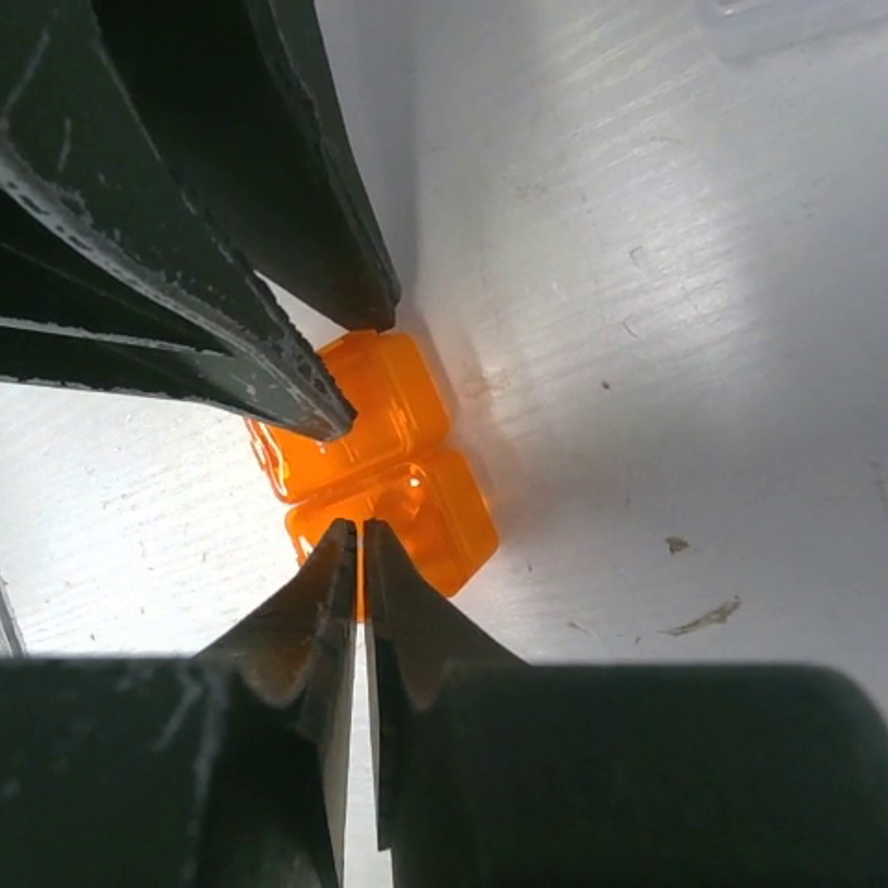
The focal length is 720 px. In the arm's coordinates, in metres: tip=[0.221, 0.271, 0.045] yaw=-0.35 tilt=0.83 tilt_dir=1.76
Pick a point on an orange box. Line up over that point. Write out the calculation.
Orange box: pixel (378, 370)
Spot straight below the gripper: (419, 501)
Offset right in the image ≈ 0.001 m
Offset up in the image ≈ 0.033 m
Image right, in the arm's axes = (cos(yaw), sin(yaw)) = (cos(-0.35), sin(-0.35)) = (0.939, -0.343)
Image up, in the arm's axes = (-sin(yaw), cos(yaw)) = (0.343, 0.939)
Move = offset right * image right + offset up * image up = 0.001 * (0.939, -0.343) + 0.033 * (0.343, 0.939) = (0.012, 0.031) m
Goal = tip + move = (0.221, 0.271) + (0.012, 0.031) = (0.233, 0.302) m
Length of the move = sqrt(0.012^2 + 0.031^2) = 0.033 m
Lined up already (within 0.02 m)? 0.033 >= 0.02, so no
